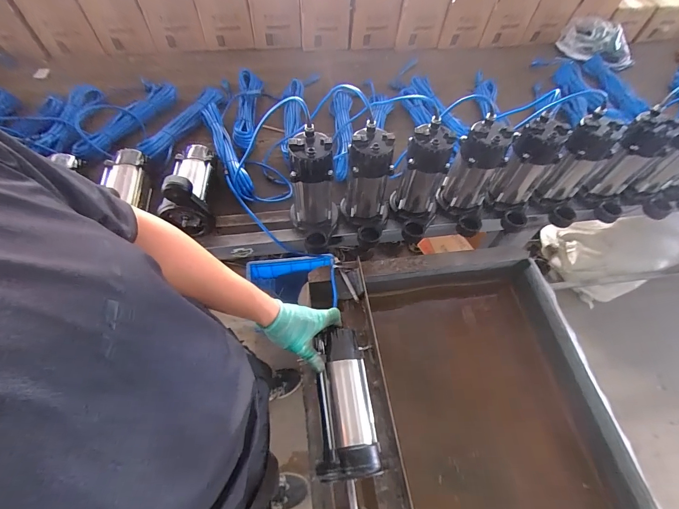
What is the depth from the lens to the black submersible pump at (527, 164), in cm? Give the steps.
Edges: (563, 122), (504, 232)
Physical size across the view ≈ 29.9 cm
Size in pixels = √((563 - 504)² + (232 - 122)²) = 125 px
Focal length ≈ 330 px
Distance from the camera = focal length × physical size / size in pixels = 330 × 29.9 / 125 = 78.9 cm
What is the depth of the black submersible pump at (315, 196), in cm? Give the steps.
Edges: (311, 123), (315, 253)
Physical size across the view ≈ 28.8 cm
Size in pixels = √((315 - 311)² + (253 - 123)²) = 130 px
Distance from the camera = focal length × physical size / size in pixels = 330 × 28.8 / 130 = 73.1 cm
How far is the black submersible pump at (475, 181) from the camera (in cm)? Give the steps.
Edges: (497, 121), (456, 231)
Physical size across the view ≈ 27.6 cm
Size in pixels = √((497 - 456)² + (231 - 121)²) = 117 px
Distance from the camera = focal length × physical size / size in pixels = 330 × 27.6 / 117 = 77.8 cm
